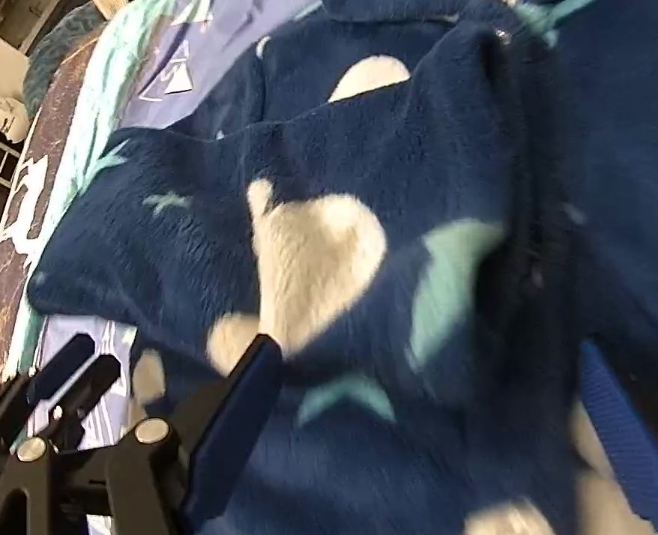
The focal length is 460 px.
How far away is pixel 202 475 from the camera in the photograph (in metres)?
0.075

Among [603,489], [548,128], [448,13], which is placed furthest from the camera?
[448,13]

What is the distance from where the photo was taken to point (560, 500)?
0.324ft

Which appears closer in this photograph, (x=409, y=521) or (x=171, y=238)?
(x=409, y=521)

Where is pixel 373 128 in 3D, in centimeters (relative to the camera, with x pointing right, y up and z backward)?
(1.6, 5.1, -16.3)

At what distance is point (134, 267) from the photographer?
20.5 cm

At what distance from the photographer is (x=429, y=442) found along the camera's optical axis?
13.2 centimetres

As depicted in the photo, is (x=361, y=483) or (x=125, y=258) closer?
(x=361, y=483)

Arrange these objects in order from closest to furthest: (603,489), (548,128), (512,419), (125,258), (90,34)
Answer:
(603,489)
(512,419)
(548,128)
(125,258)
(90,34)

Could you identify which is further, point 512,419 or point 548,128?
point 548,128

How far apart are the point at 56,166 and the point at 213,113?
0.538 meters

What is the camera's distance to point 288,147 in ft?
0.622

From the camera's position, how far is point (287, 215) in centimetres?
17.2

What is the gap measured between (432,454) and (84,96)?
76.6 cm

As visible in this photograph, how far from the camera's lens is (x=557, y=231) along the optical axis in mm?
125

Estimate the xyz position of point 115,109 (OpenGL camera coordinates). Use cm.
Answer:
(-31.8, 21.3, -58.7)

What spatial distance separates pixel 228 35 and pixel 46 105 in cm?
61.3

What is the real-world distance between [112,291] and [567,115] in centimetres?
21.2

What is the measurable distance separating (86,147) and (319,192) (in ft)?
1.955

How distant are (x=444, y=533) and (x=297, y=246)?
107mm

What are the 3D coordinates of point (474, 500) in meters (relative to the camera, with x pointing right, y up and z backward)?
(0.038, -0.069, -0.116)

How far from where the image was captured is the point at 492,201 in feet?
0.390

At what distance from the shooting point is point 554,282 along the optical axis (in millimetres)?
120
